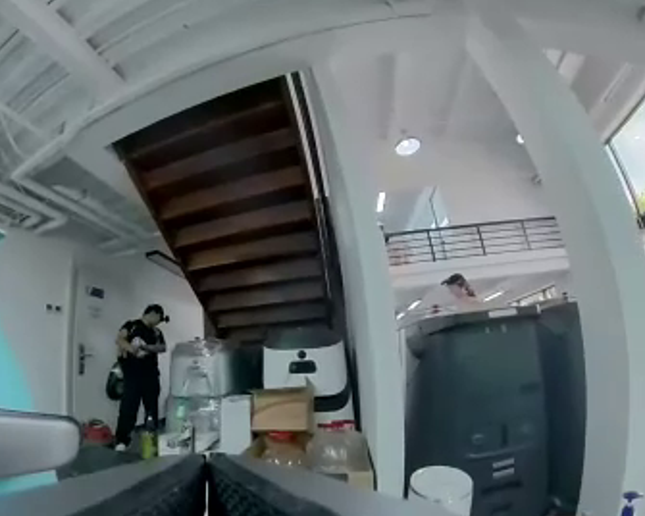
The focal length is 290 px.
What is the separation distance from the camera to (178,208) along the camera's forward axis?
2.07m

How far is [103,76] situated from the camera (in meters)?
1.22

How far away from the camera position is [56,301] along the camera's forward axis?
2017 millimetres

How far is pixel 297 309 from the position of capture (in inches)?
113.01

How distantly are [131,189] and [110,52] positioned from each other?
3.619 ft

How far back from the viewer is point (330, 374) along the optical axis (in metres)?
1.67

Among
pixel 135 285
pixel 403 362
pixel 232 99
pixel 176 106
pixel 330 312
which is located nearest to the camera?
pixel 403 362

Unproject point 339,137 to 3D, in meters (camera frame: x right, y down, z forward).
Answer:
(0.092, -0.526, 1.326)

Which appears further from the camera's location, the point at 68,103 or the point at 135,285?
the point at 135,285

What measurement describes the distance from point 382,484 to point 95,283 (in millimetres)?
3233

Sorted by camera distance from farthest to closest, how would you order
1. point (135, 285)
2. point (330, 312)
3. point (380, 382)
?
point (135, 285) > point (330, 312) > point (380, 382)

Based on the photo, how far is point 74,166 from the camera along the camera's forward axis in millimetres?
1799

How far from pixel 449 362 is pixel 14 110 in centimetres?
279.5

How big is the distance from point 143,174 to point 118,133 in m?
0.45

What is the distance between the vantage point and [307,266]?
2547 millimetres

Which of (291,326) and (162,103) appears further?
(291,326)

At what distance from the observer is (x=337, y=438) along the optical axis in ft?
4.10

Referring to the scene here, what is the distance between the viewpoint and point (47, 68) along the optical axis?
1.09 metres

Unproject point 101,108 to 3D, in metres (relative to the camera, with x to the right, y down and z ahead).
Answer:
(-1.151, -0.923, 1.291)

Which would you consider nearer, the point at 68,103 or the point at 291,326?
the point at 68,103

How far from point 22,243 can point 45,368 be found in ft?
4.04

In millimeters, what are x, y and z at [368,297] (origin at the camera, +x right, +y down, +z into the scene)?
(169, 139, 1099)

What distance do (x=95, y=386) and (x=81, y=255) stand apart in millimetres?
1479
